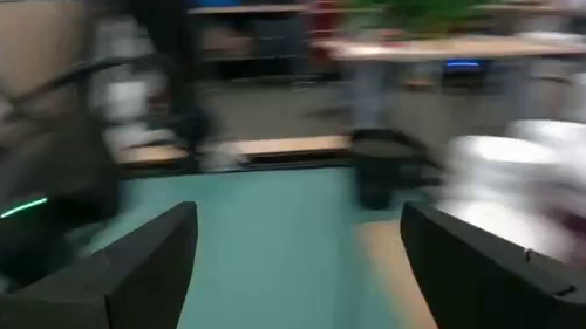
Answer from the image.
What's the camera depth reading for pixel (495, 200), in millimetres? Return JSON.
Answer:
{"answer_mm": 205}
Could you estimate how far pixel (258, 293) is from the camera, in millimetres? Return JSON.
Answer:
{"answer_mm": 425}
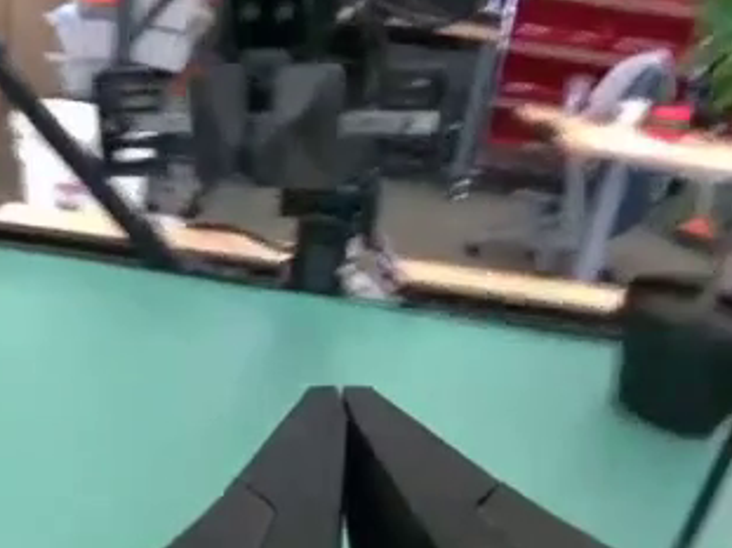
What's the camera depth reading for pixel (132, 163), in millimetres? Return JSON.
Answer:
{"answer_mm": 390}
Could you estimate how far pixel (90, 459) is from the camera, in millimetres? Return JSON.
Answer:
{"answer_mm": 432}
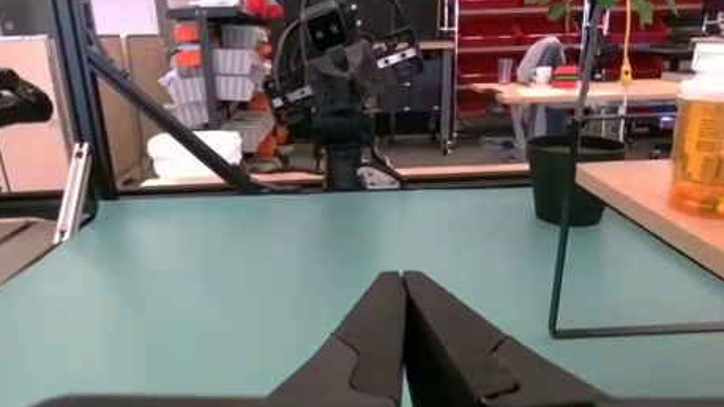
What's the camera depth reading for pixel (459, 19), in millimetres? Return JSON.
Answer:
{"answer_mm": 3905}
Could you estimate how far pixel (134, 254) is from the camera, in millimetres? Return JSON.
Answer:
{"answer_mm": 570}
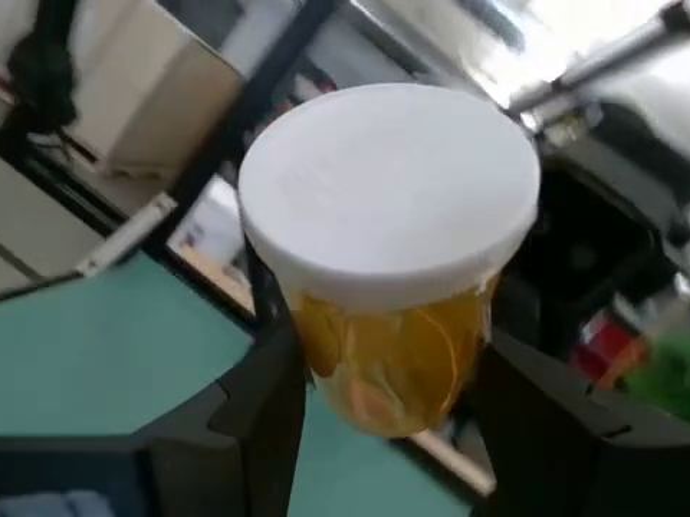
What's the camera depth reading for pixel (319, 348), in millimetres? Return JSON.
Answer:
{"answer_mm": 86}
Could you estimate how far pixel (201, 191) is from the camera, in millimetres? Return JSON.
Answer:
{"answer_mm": 617}
